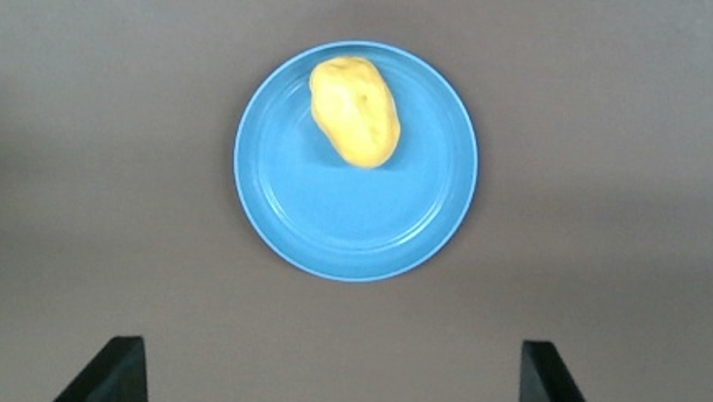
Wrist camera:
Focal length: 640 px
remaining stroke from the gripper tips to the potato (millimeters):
326
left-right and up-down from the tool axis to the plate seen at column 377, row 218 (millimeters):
right by 11, down by 64
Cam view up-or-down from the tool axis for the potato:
up
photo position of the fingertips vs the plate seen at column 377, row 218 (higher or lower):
lower
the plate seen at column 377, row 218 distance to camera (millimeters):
540
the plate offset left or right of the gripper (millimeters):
right by 11
